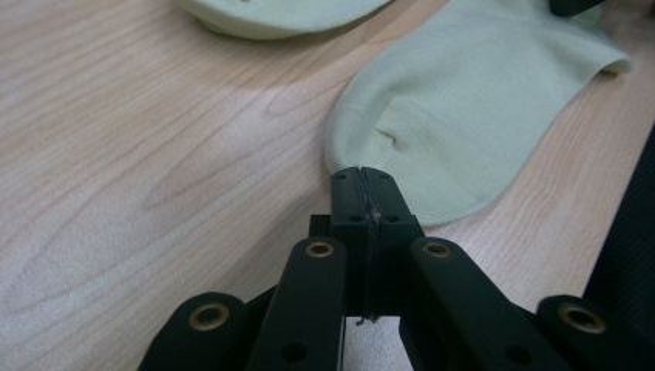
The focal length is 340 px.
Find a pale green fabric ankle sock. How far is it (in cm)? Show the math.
Pixel: (444, 113)
Endpoints: (404, 37), (524, 160)
Size in pixels = sqrt((524 - 404)**2 + (160 - 37)**2) = 172 px
Actual size ~ 7.4 cm
Depth = focal length * actual size / size in pixels = 340 * 7.4 / 172 = 14.6 cm
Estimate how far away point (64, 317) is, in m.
0.084
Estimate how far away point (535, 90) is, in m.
0.154
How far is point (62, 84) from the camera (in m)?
0.109
